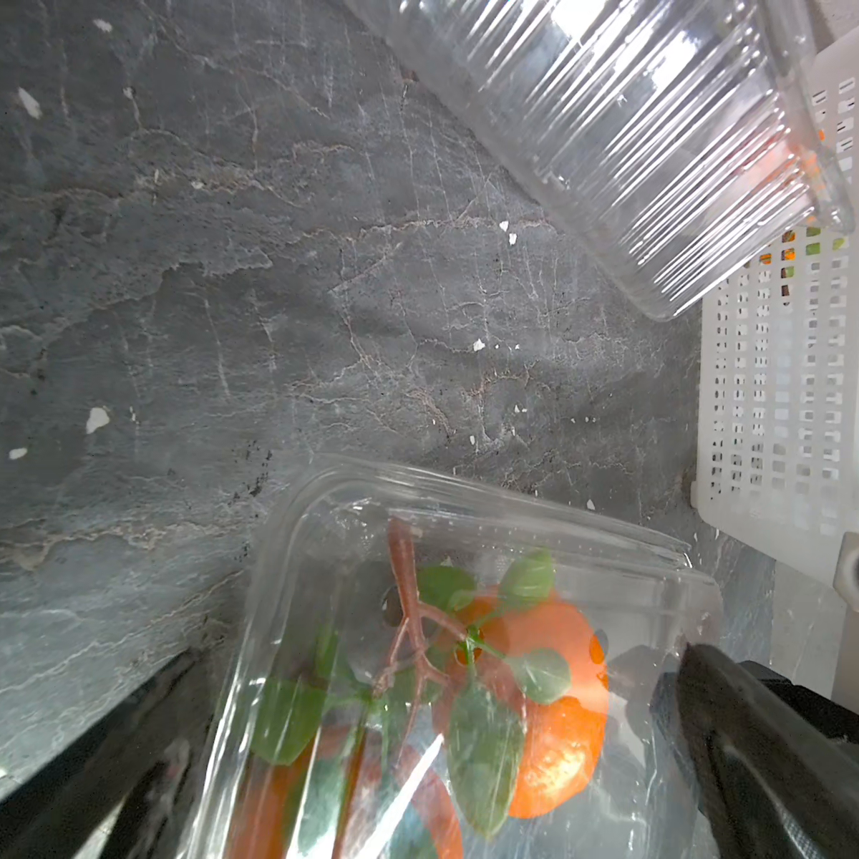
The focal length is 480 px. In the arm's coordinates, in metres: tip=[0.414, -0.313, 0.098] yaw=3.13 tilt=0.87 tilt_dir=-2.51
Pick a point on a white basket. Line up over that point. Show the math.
White basket: at (811, 323)
Going straight down, the gripper lands at: (278, 582)
Offset right in the picture ≈ 0.298 m
Offset up in the picture ≈ 0.101 m
Picture right, in the arm's axes = (cos(yaw), sin(yaw)) = (cos(3.13), sin(3.13)) = (-1.000, 0.012)
Picture up, in the arm's axes = (-sin(yaw), cos(yaw)) = (-0.012, -1.000)
Move = offset right · picture right + offset up · picture up = 0.298 · (-1.000, 0.012) + 0.101 · (-0.012, -1.000) = (-0.299, -0.097) m
Target = tip + move = (0.414, -0.313) + (-0.299, -0.097) = (0.115, -0.410) m
Distance to move = √((-0.299)² + (-0.097)²) = 0.314 m
Lined up before moving (within 0.02 m)? 0.314 ≥ 0.02, so no
